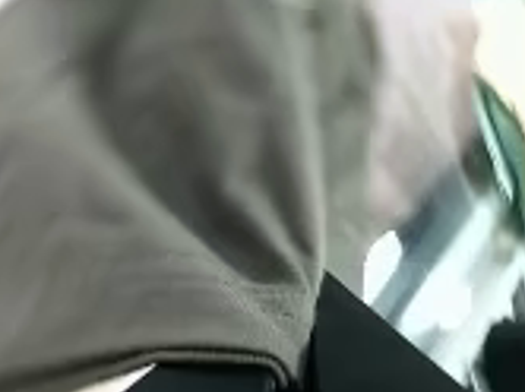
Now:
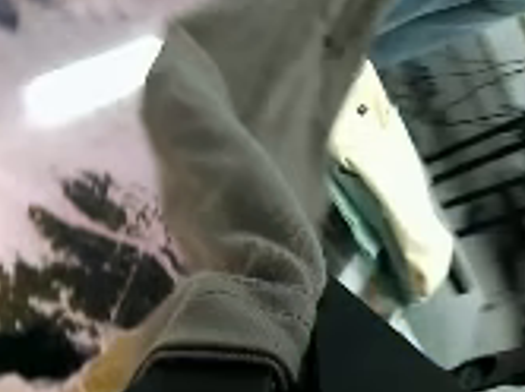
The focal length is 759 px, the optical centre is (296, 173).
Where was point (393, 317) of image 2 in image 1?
[515, 259]
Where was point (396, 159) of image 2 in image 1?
out of view
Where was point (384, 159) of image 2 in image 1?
out of view
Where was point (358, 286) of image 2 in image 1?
[491, 224]
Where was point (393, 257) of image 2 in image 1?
out of view
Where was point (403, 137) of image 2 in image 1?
out of view
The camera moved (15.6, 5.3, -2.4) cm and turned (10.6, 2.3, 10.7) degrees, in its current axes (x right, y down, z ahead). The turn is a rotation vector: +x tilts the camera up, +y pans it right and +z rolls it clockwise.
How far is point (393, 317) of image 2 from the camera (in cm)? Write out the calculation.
Match in image 1: (515, 259)
Lens distortion: small
Corrected for the turn = (515, 259) rotated by (-10.6, -2.3, -10.7) degrees = (515, 362)
Disparity in x = 515 - 393 = 122 px
Pixels from centre = 515 - 296 = 219 px
Depth = (focal length × move right - pixels from centre × move ahead) / disparity = (759 × 15.6 - 219 × (-2.4)) / 122 = (11840.4 - (-525.6)) / 122 = 12366 / 122 = 101.4 cm
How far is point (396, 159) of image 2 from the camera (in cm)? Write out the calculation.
Match in image 1: out of view, so can't triangulate
Depth ≈ 104.8 cm
